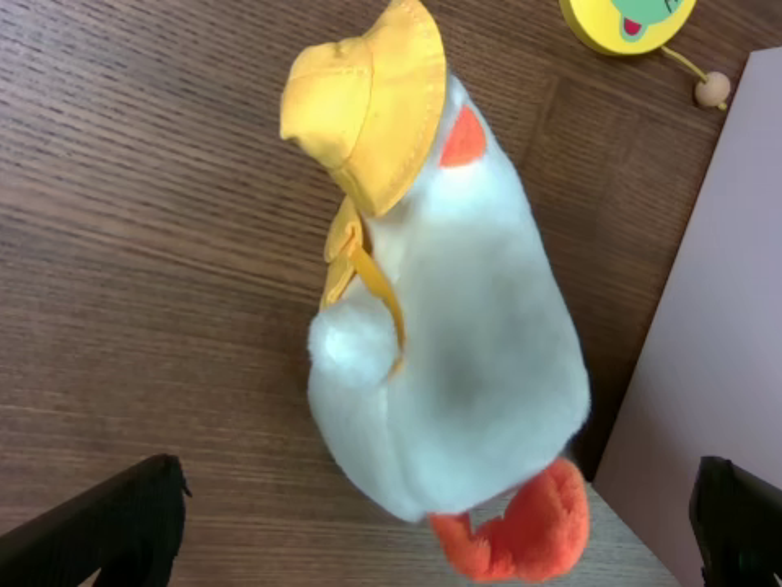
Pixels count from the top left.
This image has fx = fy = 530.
Prompt: Approach-axis distance from fingertips to the plush duck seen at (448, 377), please. Measure in m. Just the number.
Response: 0.031

